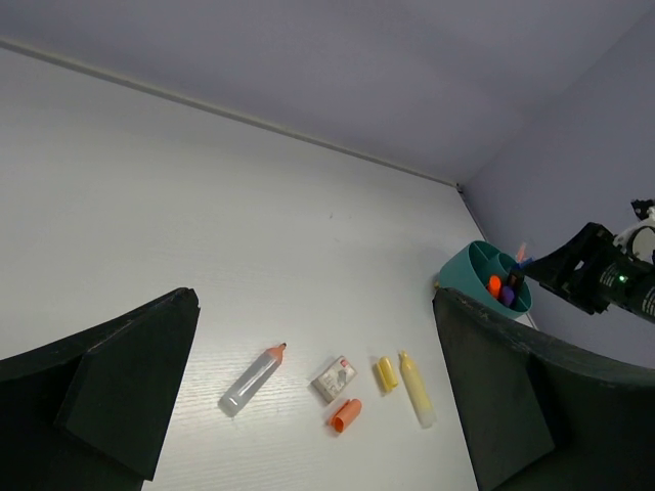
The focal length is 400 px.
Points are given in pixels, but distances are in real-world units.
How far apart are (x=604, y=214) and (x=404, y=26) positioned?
21.38 inches

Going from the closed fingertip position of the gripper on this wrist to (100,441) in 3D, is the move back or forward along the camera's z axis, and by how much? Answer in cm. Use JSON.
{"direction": "back", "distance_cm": 6.0}

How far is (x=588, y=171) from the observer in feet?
2.739

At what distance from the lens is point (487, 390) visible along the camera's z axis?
4.03 inches

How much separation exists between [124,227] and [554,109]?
0.924 metres

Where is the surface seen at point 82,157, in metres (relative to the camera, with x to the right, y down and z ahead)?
(-0.305, -0.116, 0.488)

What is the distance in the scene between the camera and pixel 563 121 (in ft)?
2.918

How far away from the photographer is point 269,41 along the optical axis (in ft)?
2.094

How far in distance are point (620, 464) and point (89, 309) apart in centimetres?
43.4

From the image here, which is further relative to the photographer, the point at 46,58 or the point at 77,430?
the point at 46,58

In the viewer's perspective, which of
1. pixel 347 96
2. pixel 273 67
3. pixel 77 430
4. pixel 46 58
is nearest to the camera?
pixel 77 430

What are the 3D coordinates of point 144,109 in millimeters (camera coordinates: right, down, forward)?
(-278, -212, 595)

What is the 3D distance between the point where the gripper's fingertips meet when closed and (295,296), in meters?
0.396

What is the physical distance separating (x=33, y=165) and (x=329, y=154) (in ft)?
1.617

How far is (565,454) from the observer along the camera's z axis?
0.069m

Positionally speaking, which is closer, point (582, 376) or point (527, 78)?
point (582, 376)

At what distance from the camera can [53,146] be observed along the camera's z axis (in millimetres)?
475

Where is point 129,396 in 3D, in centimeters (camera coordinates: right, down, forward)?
(-5.1, 3.7, 10.1)

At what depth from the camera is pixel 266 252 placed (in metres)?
0.559

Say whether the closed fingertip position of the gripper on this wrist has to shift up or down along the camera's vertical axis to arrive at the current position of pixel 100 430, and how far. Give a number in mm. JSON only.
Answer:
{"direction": "down", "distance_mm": 24}

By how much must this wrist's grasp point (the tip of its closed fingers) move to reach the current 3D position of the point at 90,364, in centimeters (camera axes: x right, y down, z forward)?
(-4.6, 0.8, -6.4)

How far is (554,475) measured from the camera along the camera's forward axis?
0.244 ft

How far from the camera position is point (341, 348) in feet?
1.742

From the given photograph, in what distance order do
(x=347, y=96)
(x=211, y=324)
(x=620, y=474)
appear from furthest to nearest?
(x=347, y=96)
(x=211, y=324)
(x=620, y=474)

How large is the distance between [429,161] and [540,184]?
0.853 feet

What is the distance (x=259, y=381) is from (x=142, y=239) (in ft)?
0.696

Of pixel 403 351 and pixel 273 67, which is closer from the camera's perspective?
pixel 403 351
